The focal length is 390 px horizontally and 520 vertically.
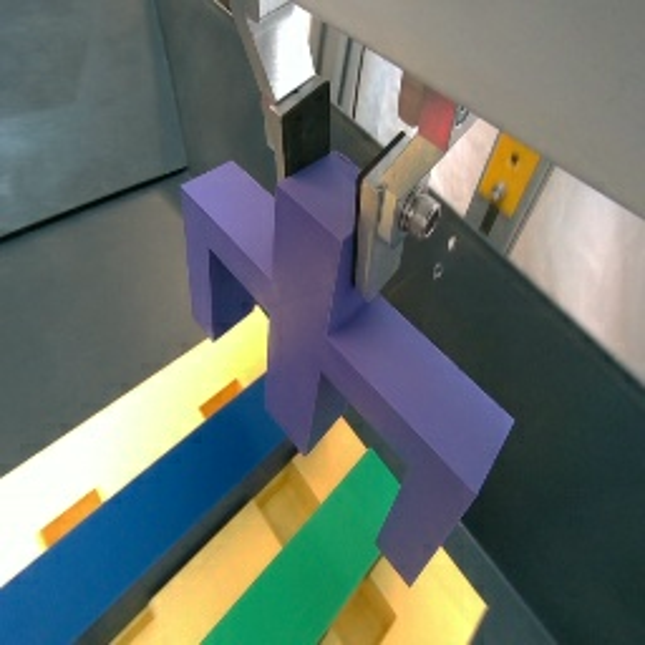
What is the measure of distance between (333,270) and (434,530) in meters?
0.08

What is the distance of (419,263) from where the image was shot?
31.4 centimetres

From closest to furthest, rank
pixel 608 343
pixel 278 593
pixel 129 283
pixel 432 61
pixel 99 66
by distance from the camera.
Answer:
pixel 432 61
pixel 278 593
pixel 608 343
pixel 129 283
pixel 99 66

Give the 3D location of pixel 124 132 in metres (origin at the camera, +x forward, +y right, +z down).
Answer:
(0.448, -0.219, -0.163)

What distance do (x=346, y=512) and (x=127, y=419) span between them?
5.92 inches

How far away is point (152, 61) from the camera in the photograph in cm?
46.7

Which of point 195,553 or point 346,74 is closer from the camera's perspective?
point 195,553

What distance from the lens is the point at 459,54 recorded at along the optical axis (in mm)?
68

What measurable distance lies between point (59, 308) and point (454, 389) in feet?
1.18

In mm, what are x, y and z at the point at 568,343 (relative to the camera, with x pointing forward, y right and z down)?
(252, 163, 11)

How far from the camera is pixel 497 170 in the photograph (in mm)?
301

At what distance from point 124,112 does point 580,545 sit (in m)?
0.53

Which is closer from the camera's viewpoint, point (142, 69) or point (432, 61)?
point (432, 61)

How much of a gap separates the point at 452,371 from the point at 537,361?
0.533ft

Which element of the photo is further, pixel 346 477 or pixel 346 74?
pixel 346 74

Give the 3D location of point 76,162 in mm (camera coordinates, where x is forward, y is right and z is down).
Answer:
(420, -257, -129)

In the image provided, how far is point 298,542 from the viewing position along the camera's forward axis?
21.2 cm

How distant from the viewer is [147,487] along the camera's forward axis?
0.21 metres

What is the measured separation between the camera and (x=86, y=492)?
232 millimetres

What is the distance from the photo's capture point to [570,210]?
324mm

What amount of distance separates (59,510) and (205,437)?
0.09m

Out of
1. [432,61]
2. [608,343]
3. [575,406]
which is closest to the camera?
[432,61]

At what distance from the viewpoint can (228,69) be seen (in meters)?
0.41
